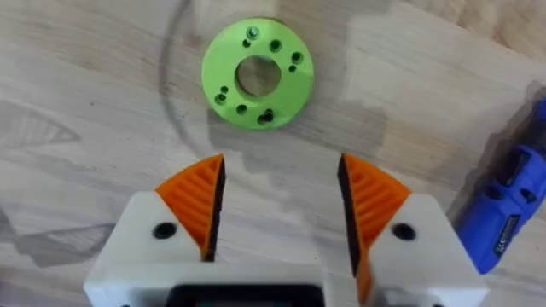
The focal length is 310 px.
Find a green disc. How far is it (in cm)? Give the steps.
Pixel: (258, 37)
Edge pixels: (202, 74), (313, 74)
Size in pixels = 313 − 202 = 111 px
Physical size ≈ 8.6 cm
Distance = focal length × physical size / size in pixels = 310 × 8.6 / 111 = 24.0 cm
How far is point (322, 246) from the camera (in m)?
0.346
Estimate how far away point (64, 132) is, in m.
0.276
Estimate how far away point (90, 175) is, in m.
0.295
